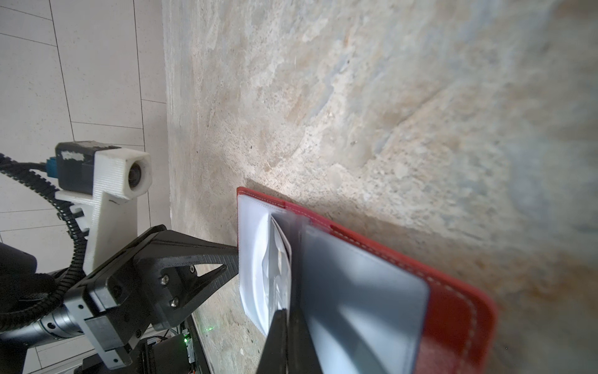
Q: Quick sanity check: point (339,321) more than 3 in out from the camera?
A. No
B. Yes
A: B
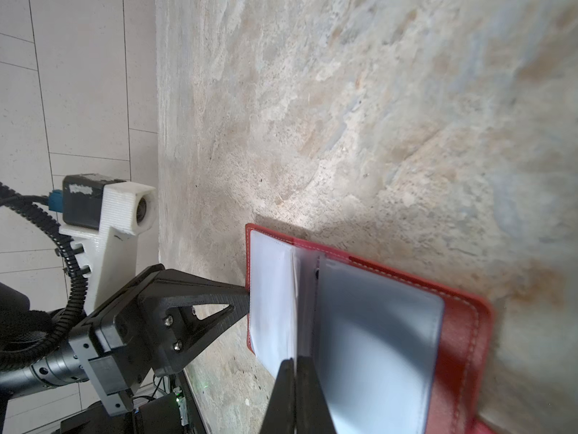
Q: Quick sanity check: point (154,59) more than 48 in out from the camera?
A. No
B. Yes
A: A
